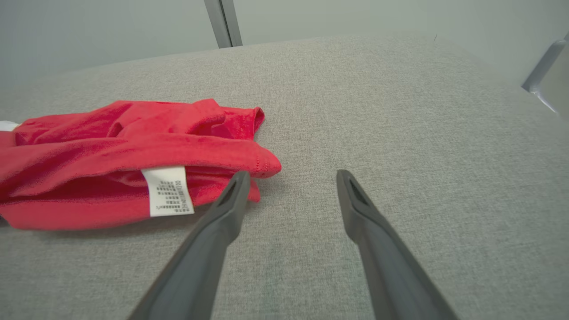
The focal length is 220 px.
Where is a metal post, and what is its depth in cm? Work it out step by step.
Location: (222, 22)
Endpoints: (211, 25), (237, 19)
Size in pixels = sqrt((237 - 211)^2 + (25 - 19)^2) = 27 px
True size ≈ 7.4 cm
Distance = focal length * true size / size in pixels = 220 * 7.4 / 27 = 60.3 cm
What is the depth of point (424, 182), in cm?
16.8
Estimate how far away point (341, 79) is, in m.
0.27
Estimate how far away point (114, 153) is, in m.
0.13
